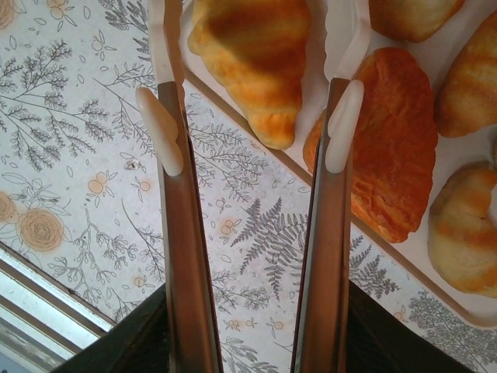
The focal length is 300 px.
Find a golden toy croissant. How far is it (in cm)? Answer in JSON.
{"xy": [252, 63], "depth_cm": 19.3}
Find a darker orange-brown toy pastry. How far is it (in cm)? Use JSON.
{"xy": [392, 148], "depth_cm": 20.3}
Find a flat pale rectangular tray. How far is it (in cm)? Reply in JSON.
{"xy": [415, 252], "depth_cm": 26.4}
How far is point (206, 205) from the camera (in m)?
0.258
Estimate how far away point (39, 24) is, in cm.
22.9
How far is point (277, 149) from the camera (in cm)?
23.8
